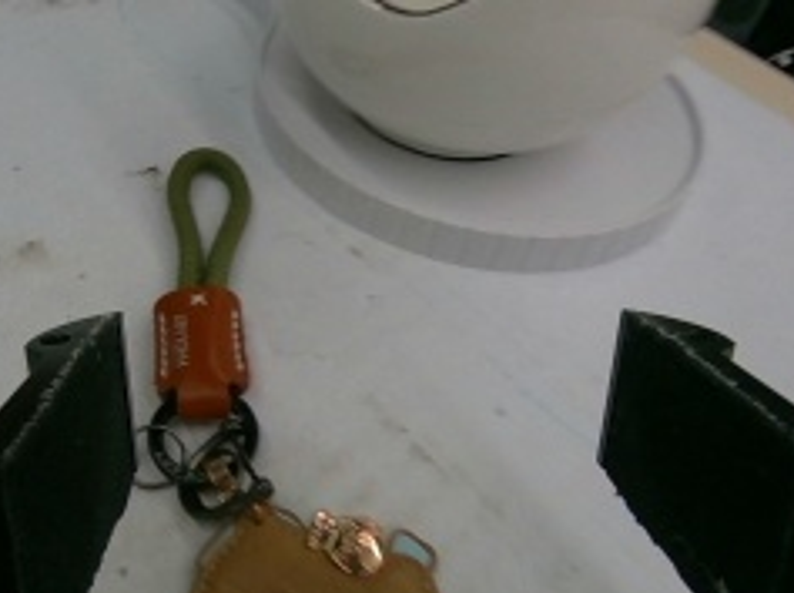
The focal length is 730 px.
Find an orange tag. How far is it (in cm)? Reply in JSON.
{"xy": [199, 360], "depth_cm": 18.5}
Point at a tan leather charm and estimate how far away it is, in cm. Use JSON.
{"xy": [269, 584], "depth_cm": 16.1}
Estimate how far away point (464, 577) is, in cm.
17.3
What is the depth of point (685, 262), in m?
0.246
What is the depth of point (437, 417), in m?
0.198
